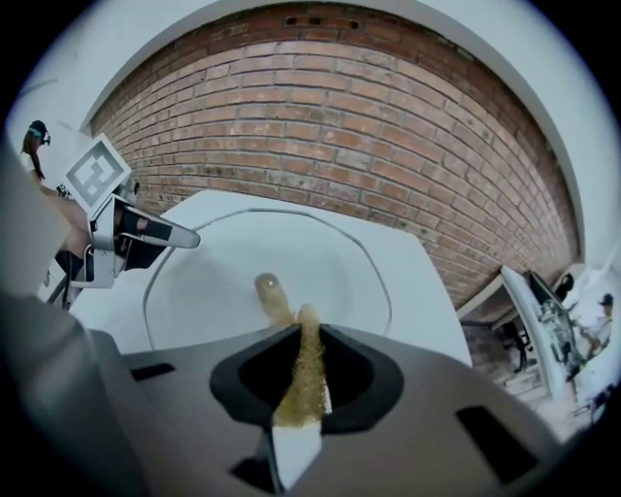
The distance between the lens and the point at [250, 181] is 0.539 m.
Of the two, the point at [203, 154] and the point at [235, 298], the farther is the point at [203, 154].
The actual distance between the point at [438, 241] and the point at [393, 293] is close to 0.527 m.
